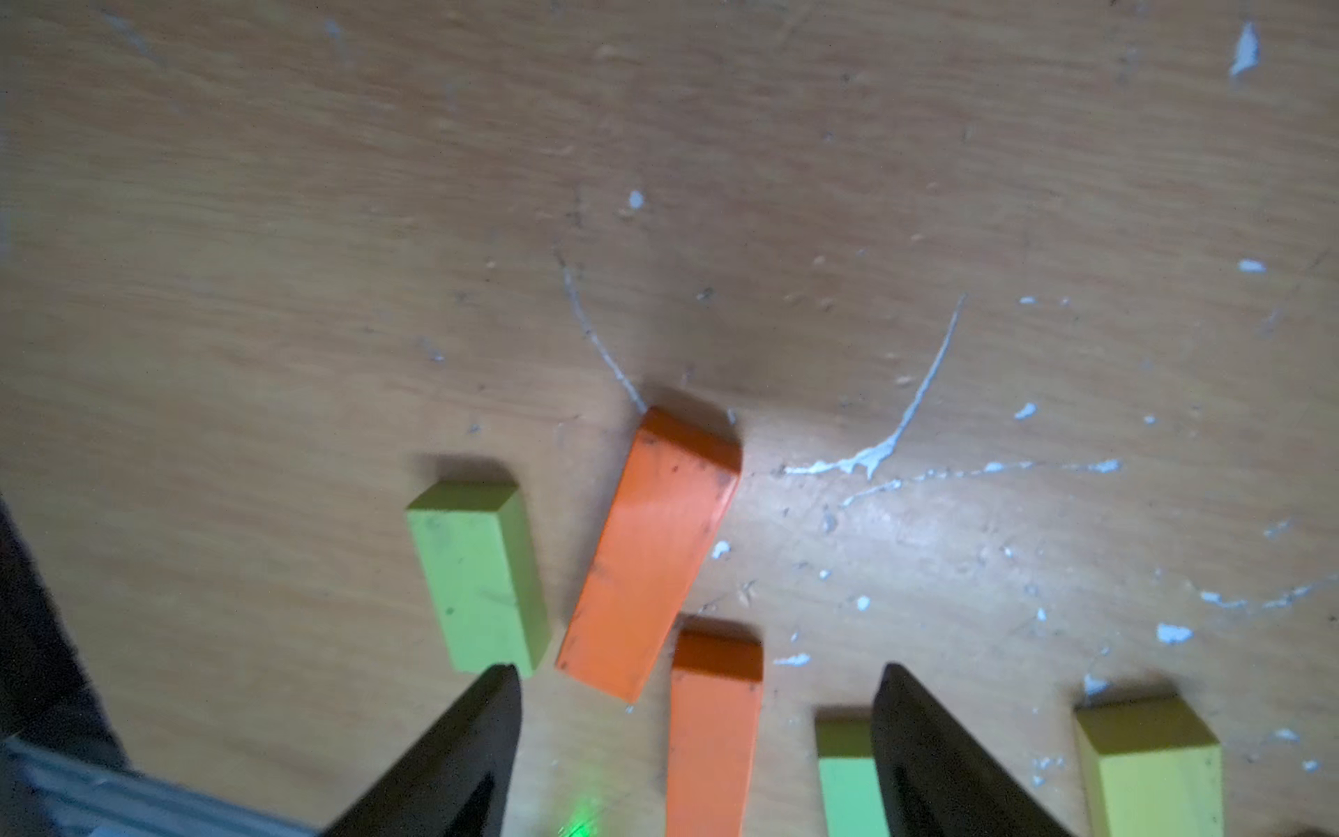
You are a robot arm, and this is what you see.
Query: Tell me the width of the tilted orange block near (653, 552) in the real world. Answer in a sentence.
Result: From the image, the width of the tilted orange block near (653, 552) is estimated at 2.9 centimetres.
Query: How far back from the lens is the tilted orange block near (653, 552)? Answer in a sentence.
Result: The tilted orange block near (653, 552) appears at a camera distance of 13.0 centimetres.
Query: I'd like the real length of the tilted orange block near (653, 552), please. Answer in a sentence.
Result: The physical length of the tilted orange block near (653, 552) comes to roughly 9.4 centimetres.
